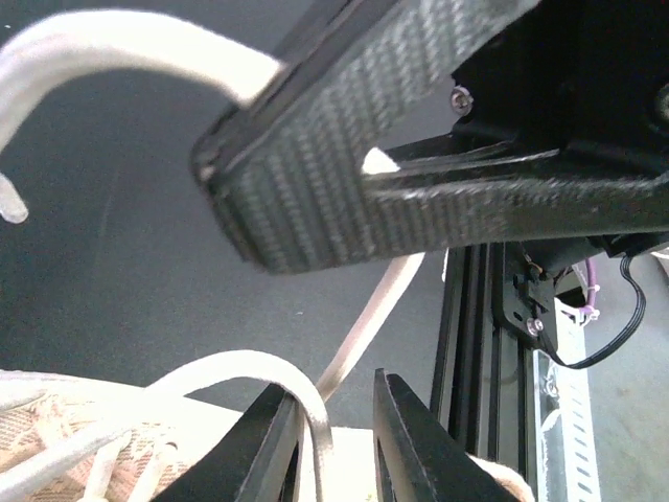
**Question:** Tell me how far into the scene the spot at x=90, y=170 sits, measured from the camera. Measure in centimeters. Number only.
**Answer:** 20.2

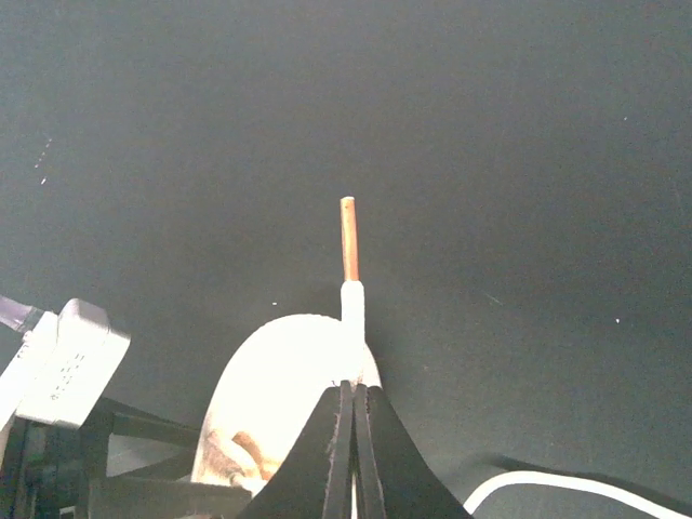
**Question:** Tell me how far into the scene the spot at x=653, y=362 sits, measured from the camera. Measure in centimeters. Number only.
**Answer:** 21.1

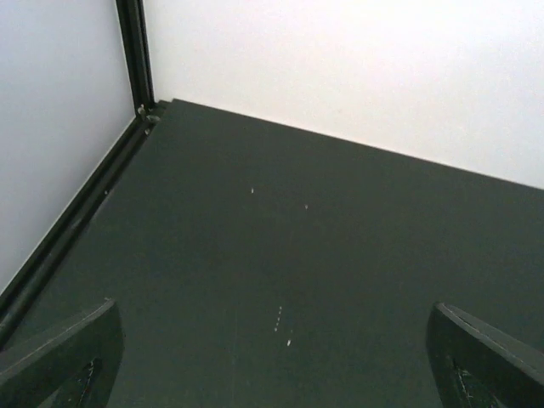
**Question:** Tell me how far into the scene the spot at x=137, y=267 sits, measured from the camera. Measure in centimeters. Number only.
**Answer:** 40.4

